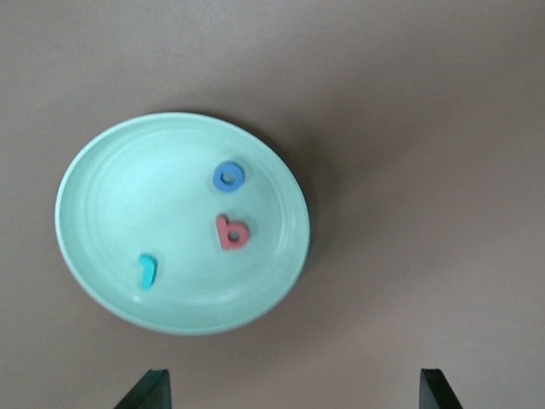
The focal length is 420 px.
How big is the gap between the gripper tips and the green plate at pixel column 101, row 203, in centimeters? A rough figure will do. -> Approximately 26 cm
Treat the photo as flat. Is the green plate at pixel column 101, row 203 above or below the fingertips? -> Above
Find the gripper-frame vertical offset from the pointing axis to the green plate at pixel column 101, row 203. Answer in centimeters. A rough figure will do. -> Up 6 cm
